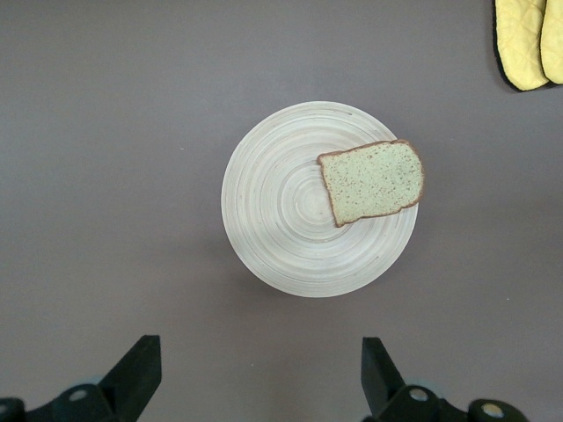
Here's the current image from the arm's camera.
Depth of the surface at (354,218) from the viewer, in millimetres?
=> ~522 millimetres
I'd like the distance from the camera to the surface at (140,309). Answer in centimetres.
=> ~57.7 centimetres
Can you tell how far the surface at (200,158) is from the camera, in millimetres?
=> ~539 millimetres
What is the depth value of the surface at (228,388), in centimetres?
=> ~60.2 centimetres
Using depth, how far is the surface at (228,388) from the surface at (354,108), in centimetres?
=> ~51.4 centimetres
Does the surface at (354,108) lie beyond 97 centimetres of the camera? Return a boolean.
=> false
